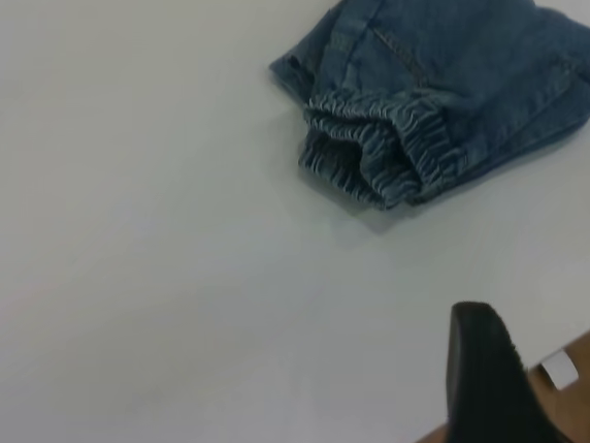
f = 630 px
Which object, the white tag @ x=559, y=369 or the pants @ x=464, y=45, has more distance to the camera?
pants
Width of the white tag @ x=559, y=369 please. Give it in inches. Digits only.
0.9
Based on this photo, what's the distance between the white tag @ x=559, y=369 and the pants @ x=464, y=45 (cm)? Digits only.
27.8
